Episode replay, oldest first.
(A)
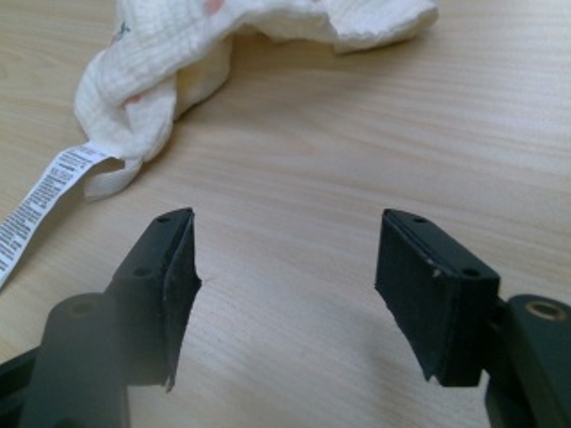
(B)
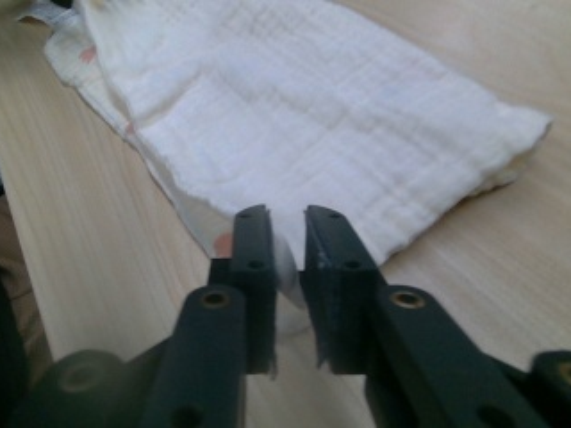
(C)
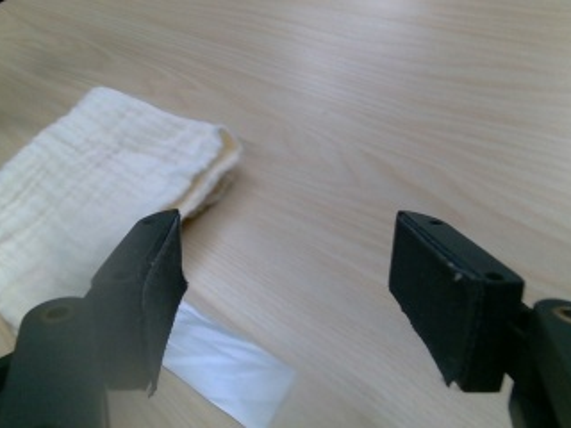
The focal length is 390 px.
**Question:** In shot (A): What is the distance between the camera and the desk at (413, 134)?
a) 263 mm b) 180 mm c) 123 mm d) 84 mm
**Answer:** b

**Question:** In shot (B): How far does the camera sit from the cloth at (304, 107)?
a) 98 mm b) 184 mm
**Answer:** b

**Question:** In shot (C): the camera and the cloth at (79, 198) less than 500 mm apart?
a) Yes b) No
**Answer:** a

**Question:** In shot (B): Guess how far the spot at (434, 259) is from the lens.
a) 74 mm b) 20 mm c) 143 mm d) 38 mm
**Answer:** c

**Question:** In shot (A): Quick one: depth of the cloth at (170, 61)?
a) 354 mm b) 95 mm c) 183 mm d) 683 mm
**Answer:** c

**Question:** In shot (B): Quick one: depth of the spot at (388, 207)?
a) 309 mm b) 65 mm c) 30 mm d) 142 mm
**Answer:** d

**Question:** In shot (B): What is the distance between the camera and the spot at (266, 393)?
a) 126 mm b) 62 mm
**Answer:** a

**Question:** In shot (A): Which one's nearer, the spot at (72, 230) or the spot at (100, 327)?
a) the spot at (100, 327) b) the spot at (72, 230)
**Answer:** a

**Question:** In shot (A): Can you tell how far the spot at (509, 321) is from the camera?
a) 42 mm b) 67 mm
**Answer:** b

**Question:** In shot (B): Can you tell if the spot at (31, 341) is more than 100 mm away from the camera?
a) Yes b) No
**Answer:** a

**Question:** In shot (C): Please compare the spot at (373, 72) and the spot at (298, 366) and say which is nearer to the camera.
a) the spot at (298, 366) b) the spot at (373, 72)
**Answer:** a

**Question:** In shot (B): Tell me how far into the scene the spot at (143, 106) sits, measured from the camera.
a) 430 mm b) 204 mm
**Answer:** b

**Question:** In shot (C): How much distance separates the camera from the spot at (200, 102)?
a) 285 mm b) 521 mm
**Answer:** a

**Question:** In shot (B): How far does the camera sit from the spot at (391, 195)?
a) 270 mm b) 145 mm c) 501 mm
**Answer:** b

